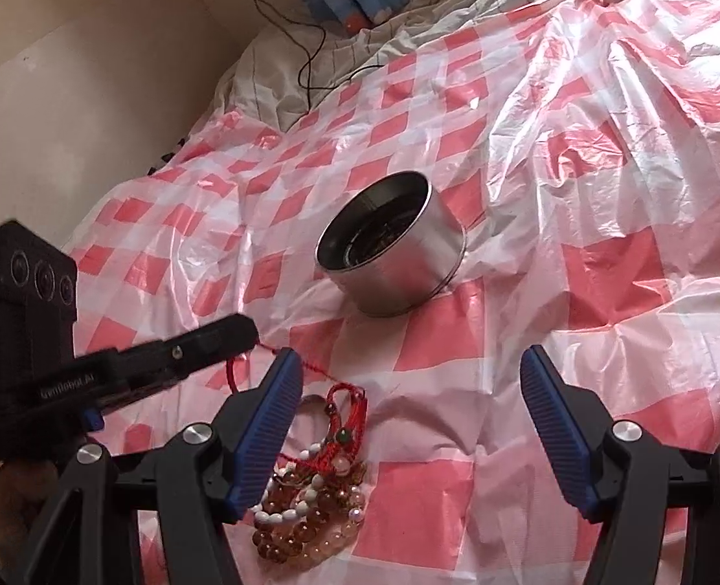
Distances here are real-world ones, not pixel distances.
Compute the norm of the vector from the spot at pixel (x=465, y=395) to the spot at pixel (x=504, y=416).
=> 2.7 cm.
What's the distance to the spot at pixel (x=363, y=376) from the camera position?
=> 24.1 cm.
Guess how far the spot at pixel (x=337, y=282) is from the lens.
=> 26.4 cm.
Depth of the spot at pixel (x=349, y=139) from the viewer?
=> 52.7 cm.
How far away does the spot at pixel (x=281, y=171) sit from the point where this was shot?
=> 57.6 cm.
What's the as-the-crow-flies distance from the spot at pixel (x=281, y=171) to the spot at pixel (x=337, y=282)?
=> 37.2 cm.
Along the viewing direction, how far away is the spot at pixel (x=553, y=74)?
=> 30.9 cm.
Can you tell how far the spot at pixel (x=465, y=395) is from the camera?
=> 18.5 cm.
